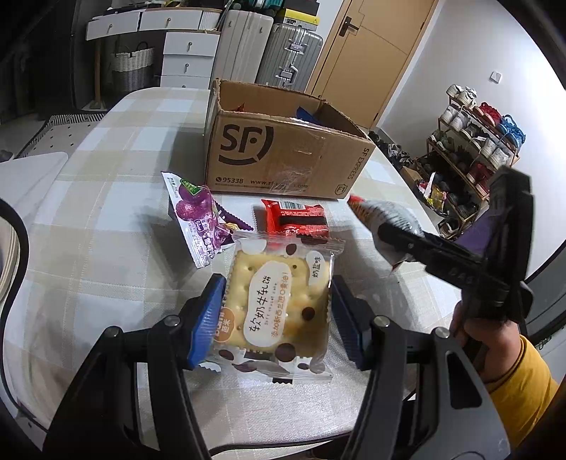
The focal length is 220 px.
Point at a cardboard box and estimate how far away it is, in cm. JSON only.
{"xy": [260, 150], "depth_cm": 23.5}
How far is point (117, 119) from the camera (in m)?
0.343
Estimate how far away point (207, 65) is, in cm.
116.4
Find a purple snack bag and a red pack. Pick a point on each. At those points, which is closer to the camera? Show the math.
Purple snack bag: at (205, 234), depth ≈ 18.3 cm
Red pack: at (287, 218), depth ≈ 24.8 cm
Depths: 18.3 < 24.8
Closer: purple snack bag
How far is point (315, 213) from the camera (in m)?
0.263
